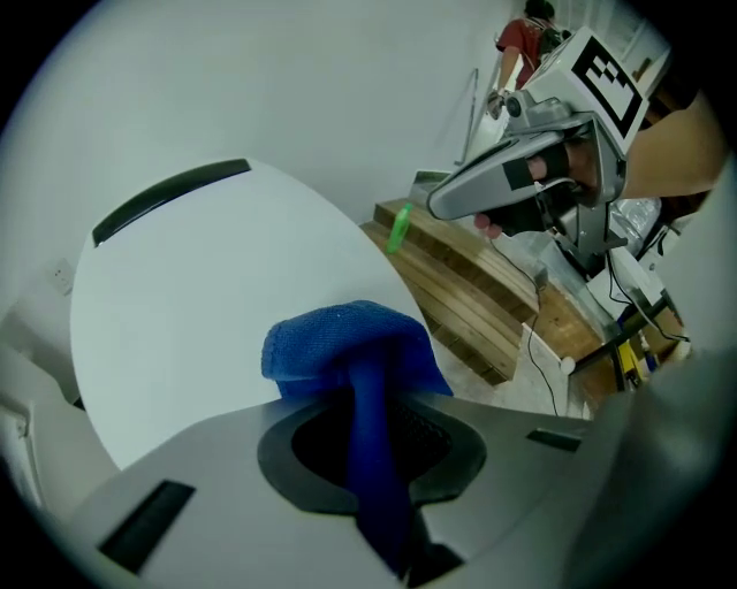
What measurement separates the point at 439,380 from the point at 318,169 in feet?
2.384

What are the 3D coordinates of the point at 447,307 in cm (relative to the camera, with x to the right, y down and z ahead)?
(32.0, 4.8, 66.5)

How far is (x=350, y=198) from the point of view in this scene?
0.761 m

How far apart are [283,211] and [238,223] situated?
5.9 cm

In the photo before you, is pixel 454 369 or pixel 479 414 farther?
pixel 454 369

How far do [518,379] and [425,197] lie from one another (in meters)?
1.175

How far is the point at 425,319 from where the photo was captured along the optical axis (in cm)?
66.2

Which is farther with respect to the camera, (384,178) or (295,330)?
(384,178)

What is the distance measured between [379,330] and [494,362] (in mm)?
675

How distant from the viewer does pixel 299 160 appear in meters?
0.477

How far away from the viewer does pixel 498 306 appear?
714 millimetres

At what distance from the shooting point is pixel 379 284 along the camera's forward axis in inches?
7.08

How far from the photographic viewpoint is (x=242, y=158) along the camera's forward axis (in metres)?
0.235

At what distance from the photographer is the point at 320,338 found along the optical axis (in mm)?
88

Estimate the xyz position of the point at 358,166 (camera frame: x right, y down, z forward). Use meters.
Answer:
(-0.041, -0.571, 0.661)

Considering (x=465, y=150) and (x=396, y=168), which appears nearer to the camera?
(x=396, y=168)

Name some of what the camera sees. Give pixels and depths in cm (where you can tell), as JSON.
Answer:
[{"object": "cloth", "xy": [352, 344], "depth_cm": 9.4}, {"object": "lid", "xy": [207, 300]}]

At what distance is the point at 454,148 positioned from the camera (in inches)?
41.65
